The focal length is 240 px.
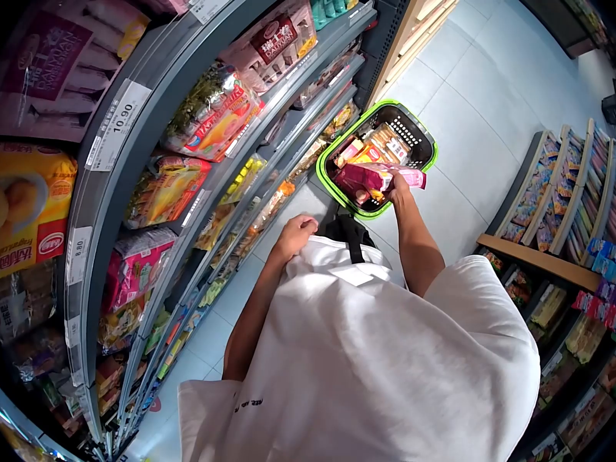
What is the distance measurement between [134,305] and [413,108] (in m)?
1.723

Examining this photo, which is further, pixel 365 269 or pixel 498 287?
pixel 365 269

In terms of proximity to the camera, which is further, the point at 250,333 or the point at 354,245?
the point at 354,245

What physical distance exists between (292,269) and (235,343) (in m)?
0.177

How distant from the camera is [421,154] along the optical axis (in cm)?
108.0

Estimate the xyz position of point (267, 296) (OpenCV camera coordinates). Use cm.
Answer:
(-7.6, 12.3, 42.9)

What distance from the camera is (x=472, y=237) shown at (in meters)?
1.391

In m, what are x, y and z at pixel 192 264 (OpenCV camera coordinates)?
(-0.420, 0.122, 0.788)

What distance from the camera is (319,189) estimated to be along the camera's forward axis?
1.425 m

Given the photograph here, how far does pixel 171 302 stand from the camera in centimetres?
85.4

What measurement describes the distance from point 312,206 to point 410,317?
4.063ft

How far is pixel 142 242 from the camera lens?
0.381 m

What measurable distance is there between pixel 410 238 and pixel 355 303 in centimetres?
24.9

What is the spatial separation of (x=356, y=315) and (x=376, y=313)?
29 mm

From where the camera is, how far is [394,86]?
126.2 cm

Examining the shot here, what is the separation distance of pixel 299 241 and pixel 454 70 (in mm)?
1655

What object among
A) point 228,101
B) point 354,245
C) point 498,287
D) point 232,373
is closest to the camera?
point 498,287

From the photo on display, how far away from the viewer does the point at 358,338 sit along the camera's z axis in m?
0.225

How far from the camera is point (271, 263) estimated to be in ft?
1.478

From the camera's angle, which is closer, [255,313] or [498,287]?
[498,287]

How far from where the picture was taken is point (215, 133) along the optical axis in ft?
1.204

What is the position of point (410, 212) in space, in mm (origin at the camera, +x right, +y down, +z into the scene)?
(244, -45, 527)

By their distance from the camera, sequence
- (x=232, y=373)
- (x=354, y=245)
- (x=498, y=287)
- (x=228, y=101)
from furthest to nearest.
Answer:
1. (x=354, y=245)
2. (x=232, y=373)
3. (x=228, y=101)
4. (x=498, y=287)
